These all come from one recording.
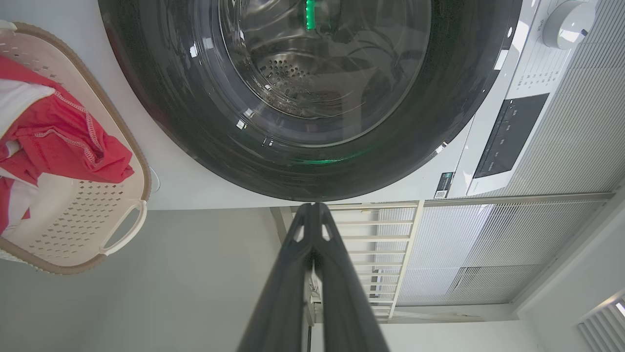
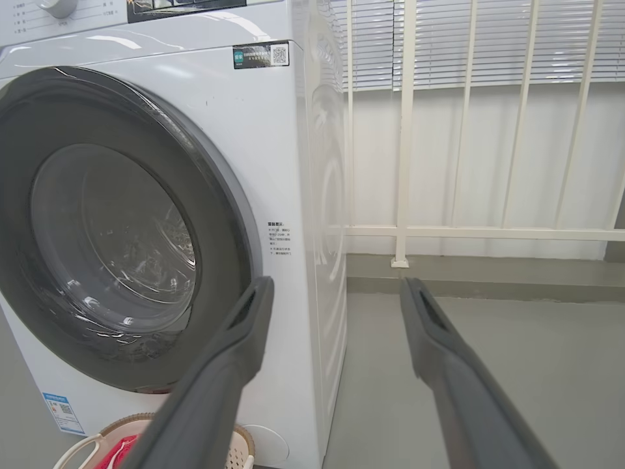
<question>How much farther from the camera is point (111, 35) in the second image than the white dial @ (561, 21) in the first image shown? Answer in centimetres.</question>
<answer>13.9 centimeters</answer>
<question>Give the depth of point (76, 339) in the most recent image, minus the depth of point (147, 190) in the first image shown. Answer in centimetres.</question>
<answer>11.4 centimeters</answer>
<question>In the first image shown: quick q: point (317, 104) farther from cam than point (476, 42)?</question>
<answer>yes</answer>
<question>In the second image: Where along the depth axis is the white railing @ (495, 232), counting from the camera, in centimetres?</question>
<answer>131.1 centimeters</answer>
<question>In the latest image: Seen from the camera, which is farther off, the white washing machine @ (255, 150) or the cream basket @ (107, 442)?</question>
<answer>the cream basket</answer>
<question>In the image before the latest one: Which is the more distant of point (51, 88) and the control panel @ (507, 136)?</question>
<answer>the control panel @ (507, 136)</answer>
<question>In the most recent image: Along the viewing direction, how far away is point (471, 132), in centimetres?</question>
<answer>135.1 centimeters</answer>
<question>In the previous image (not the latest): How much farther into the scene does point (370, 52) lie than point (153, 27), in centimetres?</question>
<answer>5.6 centimeters</answer>
